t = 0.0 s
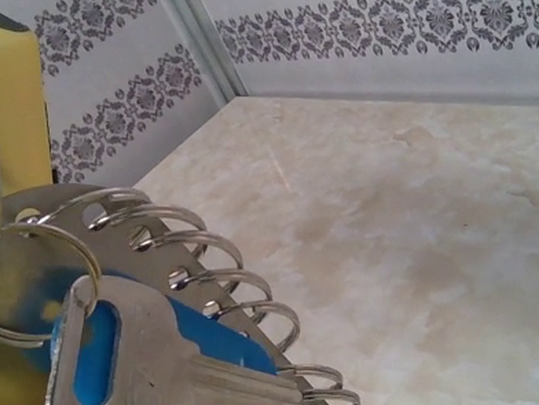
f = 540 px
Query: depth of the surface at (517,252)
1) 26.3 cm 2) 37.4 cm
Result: 2) 37.4 cm
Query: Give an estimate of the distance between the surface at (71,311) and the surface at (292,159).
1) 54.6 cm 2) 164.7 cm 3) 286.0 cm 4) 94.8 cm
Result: 1) 54.6 cm
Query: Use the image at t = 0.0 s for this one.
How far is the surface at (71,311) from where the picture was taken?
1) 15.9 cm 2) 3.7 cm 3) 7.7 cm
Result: 3) 7.7 cm
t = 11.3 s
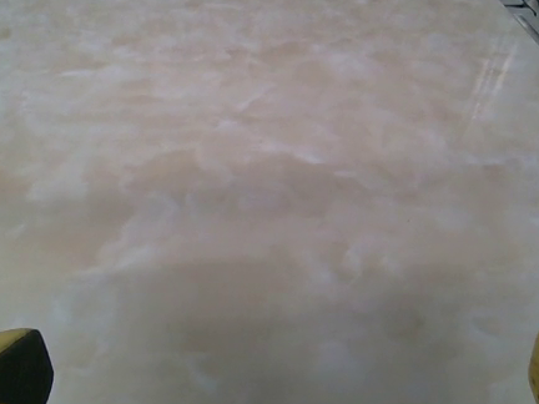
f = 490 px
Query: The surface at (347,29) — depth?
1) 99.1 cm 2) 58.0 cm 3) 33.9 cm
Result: 3) 33.9 cm
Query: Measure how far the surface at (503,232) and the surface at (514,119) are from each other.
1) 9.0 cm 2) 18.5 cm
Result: 1) 9.0 cm
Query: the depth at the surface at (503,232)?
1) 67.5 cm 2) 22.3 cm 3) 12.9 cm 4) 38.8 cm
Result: 2) 22.3 cm
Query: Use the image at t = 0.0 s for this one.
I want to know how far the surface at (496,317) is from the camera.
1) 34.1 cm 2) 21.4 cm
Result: 1) 34.1 cm
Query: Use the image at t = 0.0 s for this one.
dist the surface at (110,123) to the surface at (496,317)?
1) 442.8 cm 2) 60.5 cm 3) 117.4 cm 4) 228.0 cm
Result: 2) 60.5 cm
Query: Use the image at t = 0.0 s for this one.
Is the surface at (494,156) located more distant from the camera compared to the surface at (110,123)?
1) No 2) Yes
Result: 1) No
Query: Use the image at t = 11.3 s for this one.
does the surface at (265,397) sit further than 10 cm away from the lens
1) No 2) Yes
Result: 2) Yes
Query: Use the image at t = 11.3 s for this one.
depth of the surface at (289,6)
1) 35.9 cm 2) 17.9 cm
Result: 1) 35.9 cm
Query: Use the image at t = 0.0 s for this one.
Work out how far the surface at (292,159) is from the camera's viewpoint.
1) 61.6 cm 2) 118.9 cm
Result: 1) 61.6 cm
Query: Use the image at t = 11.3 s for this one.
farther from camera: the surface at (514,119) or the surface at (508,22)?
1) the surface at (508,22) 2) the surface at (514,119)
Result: 1) the surface at (508,22)
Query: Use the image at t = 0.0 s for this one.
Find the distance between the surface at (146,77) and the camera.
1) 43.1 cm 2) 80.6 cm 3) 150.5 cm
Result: 2) 80.6 cm
